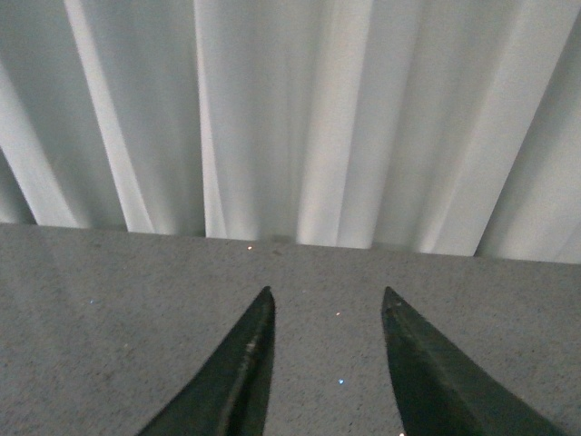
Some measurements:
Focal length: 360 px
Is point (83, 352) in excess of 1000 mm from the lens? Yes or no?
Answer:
no
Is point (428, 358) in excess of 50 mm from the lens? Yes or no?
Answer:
yes
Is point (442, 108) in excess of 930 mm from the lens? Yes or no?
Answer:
no
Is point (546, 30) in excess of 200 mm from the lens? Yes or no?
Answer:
yes
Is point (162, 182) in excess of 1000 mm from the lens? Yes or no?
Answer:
no
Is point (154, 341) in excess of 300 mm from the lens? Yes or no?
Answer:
yes
